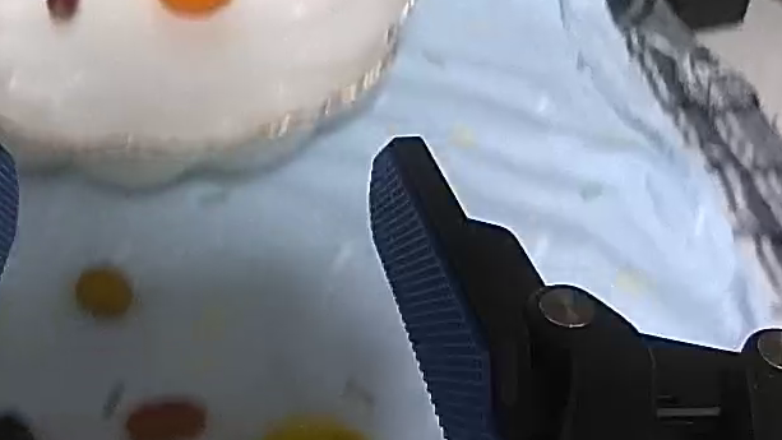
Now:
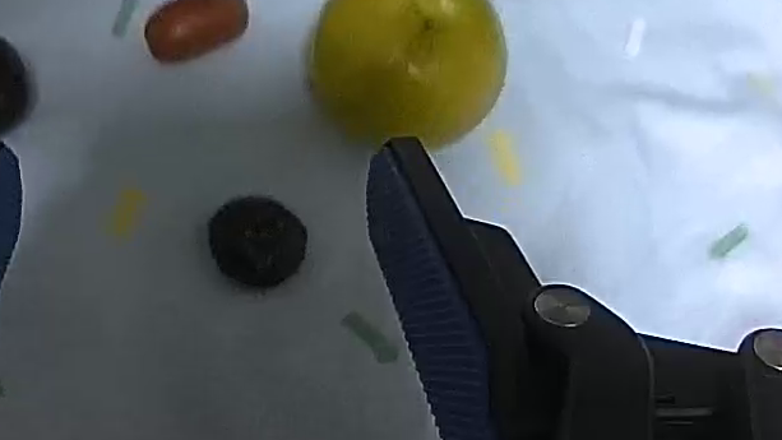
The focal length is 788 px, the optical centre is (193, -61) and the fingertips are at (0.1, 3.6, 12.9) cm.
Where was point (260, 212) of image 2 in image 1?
out of view
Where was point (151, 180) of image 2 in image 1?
out of view
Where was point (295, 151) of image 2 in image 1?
out of view
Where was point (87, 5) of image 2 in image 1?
[84, 385]
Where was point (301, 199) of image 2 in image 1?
out of view
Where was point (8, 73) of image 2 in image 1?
out of view
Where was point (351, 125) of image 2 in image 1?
out of view
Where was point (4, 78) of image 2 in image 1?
out of view
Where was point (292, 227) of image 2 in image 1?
out of view
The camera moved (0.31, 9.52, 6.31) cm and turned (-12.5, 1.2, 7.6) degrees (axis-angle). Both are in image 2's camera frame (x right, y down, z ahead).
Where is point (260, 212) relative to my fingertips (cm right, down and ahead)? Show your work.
In image 1: out of view, so can't triangulate
Estimated depth: about 17.3 cm
Right of the camera: about 1.5 cm
Down from the camera: about 6.3 cm
From the fingertips = (right, down, depth) - fingertips = (1.5, 6.3, 17.3) - (0.1, 3.6, 12.9) = (1.4, 2.7, 4.4) cm
Would the fingertips close on that exact spot? no
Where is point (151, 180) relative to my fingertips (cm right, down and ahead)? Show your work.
In image 1: out of view, so can't triangulate
Estimated depth: about 18.9 cm
Right of the camera: about -1.0 cm
Down from the camera: about 6.0 cm
From the fingertips = (right, down, depth) - fingertips = (-1.0, 6.0, 18.9) - (0.1, 3.6, 12.9) = (-1.1, 2.4, 6.0) cm
Would the fingertips close on that exact spot? no
